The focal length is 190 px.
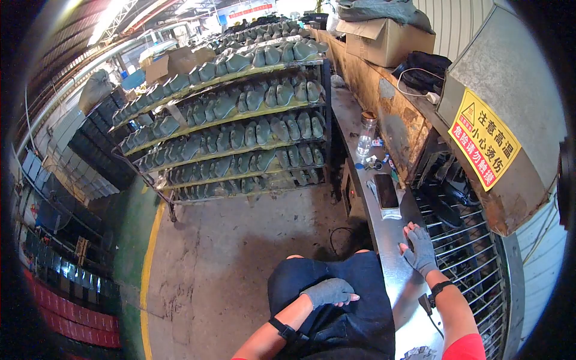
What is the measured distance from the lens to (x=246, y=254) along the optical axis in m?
1.246

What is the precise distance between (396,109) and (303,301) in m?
0.758

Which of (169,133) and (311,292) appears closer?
(311,292)

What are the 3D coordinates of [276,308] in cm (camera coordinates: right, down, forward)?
(-4.1, 36.2, 44.7)

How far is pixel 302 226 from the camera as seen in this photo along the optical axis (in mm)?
1335

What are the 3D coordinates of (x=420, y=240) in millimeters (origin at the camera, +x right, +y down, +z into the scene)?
(425, 184, 474)

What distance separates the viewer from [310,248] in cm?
122.7

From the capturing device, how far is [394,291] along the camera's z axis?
1.448 ft

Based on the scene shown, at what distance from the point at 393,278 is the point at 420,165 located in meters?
0.414

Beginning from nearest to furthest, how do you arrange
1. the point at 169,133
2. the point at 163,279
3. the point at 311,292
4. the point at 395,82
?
the point at 311,292
the point at 395,82
the point at 169,133
the point at 163,279

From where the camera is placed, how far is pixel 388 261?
0.507 meters

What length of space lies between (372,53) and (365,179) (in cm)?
58.9

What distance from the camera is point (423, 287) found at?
435 millimetres

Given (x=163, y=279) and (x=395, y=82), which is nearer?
(x=395, y=82)

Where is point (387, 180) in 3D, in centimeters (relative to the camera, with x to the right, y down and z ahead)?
(50.0, -1.8, 86.3)

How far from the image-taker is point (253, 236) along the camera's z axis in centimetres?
133.3

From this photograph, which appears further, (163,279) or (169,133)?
(163,279)

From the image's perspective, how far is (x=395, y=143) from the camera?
2.266ft

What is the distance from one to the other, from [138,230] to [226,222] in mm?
1069

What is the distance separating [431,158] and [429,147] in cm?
7.4

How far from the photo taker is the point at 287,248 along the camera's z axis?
1235 millimetres

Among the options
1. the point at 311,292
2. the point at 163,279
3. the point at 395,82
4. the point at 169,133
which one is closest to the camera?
the point at 311,292

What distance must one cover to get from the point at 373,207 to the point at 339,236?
0.694 metres
